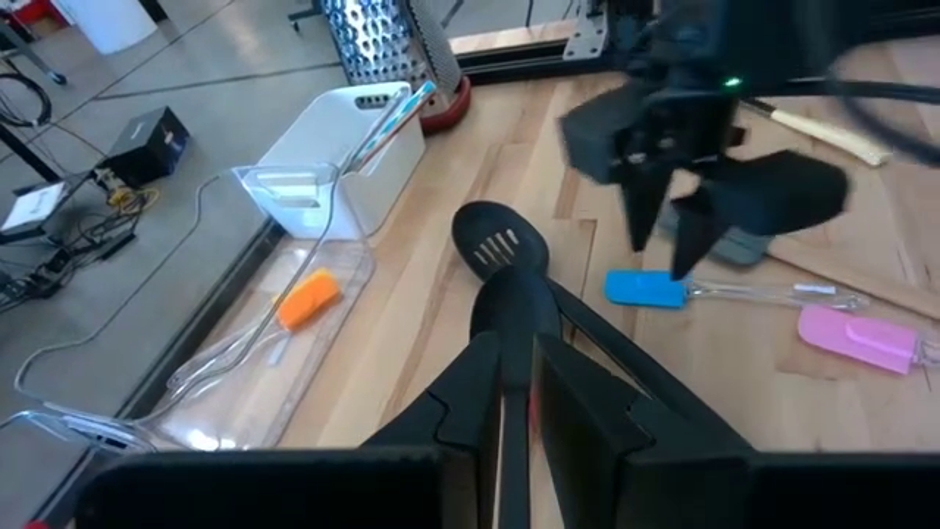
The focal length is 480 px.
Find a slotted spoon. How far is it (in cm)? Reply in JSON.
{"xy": [500, 241], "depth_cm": 43.7}
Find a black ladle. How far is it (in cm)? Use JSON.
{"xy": [513, 300], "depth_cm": 36.6}
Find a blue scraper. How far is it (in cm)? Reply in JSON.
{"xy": [645, 288], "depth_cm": 36.7}
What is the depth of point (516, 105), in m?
0.616
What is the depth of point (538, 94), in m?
0.619
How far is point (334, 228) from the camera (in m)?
0.500
